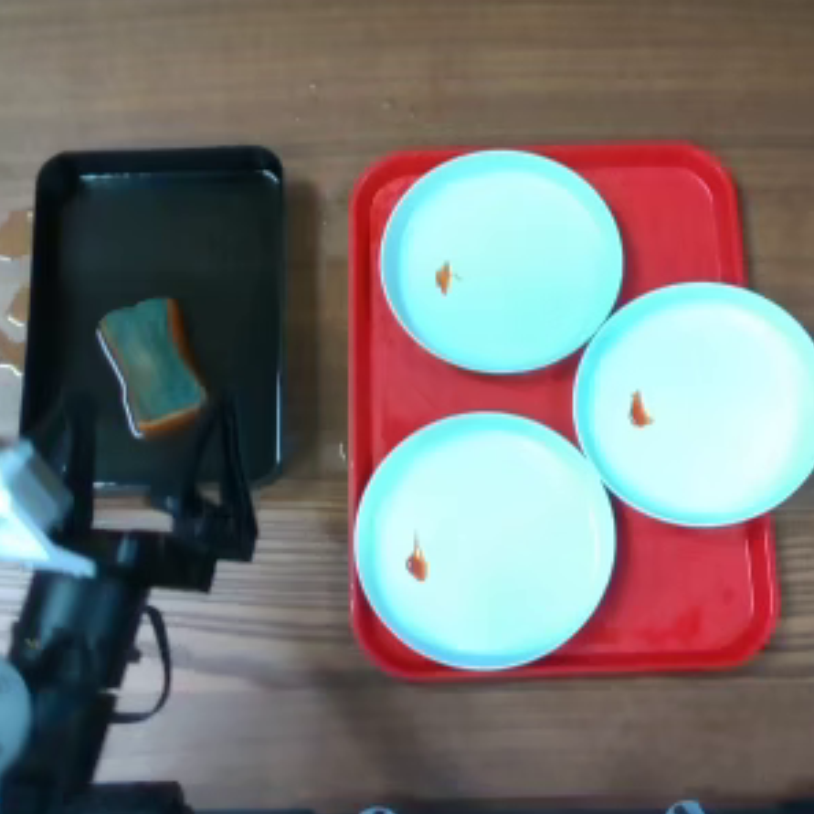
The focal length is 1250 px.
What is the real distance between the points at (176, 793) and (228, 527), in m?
0.192
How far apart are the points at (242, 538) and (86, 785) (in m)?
0.138
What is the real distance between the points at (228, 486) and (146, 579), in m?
0.062
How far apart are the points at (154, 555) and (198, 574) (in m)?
0.034
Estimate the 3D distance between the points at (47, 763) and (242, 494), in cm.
15.9
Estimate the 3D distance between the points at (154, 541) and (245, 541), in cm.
5.2
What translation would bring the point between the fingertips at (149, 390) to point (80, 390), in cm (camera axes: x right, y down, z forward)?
-4.3, 0.0, 1.9
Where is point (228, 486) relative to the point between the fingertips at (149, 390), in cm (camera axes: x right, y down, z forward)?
4.9, 4.9, -2.8
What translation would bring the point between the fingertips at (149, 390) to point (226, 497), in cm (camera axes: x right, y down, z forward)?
4.7, 5.5, -2.8
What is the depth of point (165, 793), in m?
0.700
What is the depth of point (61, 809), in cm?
56.3
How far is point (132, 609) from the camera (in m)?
0.624
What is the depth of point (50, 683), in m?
0.555
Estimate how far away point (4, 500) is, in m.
0.638
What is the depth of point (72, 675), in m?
0.598
